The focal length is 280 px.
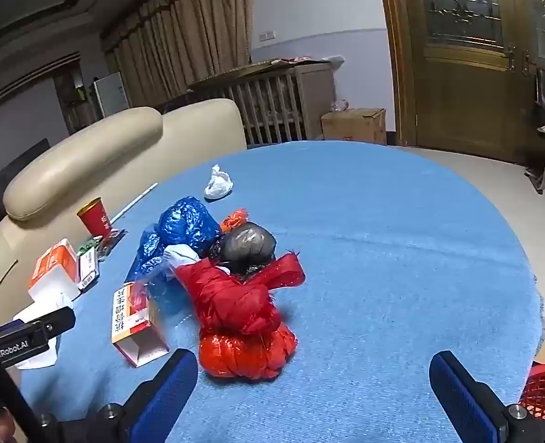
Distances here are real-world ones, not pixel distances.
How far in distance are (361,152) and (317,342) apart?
0.501 meters

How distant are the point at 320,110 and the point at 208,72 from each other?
163.6 cm

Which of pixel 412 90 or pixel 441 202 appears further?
pixel 412 90

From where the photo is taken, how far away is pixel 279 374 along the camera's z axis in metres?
0.209

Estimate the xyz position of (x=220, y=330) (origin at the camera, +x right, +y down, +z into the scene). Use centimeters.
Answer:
(-4.3, 8.3, 20.4)

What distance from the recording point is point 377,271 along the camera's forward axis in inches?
11.22

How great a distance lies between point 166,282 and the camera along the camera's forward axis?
281 millimetres

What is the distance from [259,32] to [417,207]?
9.558 feet

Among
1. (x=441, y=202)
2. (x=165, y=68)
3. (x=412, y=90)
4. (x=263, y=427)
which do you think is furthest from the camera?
(x=165, y=68)

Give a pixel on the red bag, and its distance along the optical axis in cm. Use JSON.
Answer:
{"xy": [242, 325], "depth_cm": 18.1}

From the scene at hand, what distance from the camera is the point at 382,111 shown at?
7.327ft

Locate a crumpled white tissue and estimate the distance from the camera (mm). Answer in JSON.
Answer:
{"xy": [218, 184], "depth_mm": 535}

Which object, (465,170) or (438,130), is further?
(438,130)

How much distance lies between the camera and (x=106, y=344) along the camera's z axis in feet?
0.936

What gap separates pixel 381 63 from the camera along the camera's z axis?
2077 millimetres

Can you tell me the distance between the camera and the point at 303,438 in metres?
0.156

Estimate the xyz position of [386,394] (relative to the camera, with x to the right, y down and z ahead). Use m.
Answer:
(0.084, 0.129, 0.168)

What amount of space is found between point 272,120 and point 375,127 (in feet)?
2.743

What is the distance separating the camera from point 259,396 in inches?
7.67
